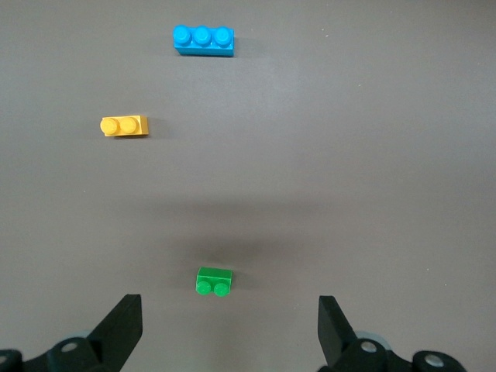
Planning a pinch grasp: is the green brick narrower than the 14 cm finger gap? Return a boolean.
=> True
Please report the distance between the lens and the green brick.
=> 55.2 cm.
